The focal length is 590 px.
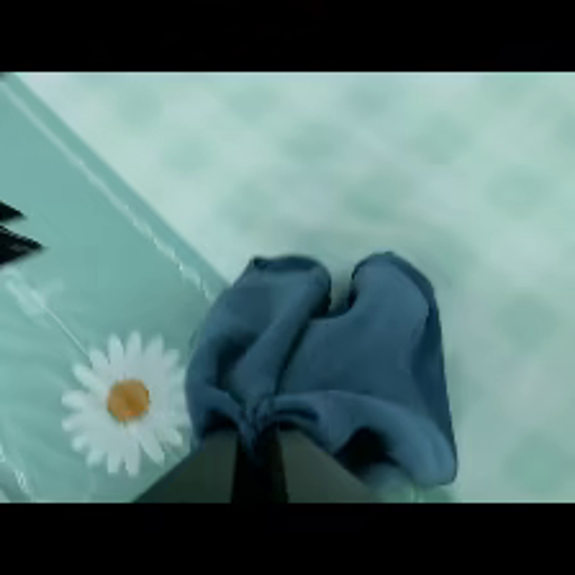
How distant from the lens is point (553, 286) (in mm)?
435

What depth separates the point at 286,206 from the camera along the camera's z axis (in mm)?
503

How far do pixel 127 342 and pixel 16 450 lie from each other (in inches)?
5.23

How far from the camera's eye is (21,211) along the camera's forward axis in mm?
568

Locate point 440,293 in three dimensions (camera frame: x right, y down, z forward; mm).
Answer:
(147, -20, 454)

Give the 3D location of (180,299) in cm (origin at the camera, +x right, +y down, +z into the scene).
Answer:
(-5.9, -1.8, 50.6)

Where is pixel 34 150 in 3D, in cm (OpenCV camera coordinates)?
(-21.4, -16.9, 58.6)

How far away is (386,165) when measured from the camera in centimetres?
48.8

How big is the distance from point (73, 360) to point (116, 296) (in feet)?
0.222

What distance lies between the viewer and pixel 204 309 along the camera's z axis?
1.633 feet

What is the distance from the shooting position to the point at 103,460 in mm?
486

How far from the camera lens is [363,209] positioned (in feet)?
1.590

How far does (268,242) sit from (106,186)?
172 mm

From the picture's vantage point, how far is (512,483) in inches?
16.07

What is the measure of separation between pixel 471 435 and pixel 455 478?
0.033m

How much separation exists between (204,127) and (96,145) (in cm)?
11.0

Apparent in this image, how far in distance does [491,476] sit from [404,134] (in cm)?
27.8

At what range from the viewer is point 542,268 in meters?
0.439
